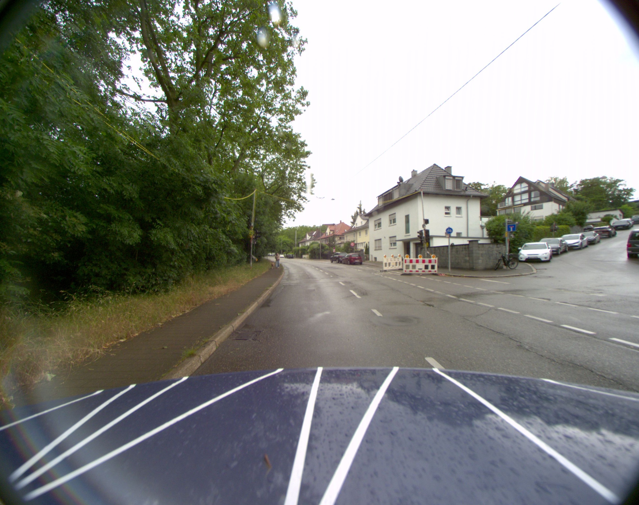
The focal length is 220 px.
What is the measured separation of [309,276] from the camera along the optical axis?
16.0 meters

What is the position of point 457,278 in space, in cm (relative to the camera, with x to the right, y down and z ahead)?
(778, 135, 1274)

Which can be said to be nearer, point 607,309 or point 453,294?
point 607,309

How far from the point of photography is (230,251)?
9.77 metres

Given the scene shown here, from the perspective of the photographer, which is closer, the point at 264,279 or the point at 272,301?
the point at 272,301

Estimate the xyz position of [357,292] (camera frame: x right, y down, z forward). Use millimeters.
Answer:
(1511, 1541, 9168)

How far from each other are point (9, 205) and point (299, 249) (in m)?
72.0

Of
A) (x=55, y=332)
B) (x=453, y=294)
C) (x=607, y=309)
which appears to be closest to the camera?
(x=55, y=332)

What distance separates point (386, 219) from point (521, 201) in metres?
43.4

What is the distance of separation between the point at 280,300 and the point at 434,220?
71.4 ft

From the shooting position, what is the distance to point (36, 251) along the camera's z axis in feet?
11.5

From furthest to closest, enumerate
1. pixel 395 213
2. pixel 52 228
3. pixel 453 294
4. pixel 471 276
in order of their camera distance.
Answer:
pixel 395 213 > pixel 471 276 > pixel 453 294 > pixel 52 228

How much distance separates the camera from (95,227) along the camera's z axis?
14.9 ft

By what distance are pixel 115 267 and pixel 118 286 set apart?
0.76 meters

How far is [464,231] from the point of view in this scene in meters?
24.9

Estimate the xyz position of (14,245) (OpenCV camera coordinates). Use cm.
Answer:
(-466, -14, 342)

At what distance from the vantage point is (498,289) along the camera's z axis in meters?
9.10

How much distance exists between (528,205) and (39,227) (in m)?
69.9

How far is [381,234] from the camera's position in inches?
1268

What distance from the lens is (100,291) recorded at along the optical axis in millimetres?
5515

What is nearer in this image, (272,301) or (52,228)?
(52,228)

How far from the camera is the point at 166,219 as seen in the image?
19.3 feet

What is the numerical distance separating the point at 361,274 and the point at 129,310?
14031 millimetres
